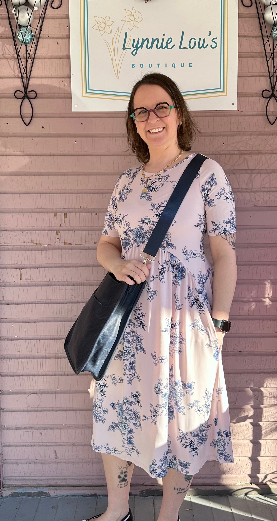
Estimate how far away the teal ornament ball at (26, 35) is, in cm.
217.0
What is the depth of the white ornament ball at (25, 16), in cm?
214.6
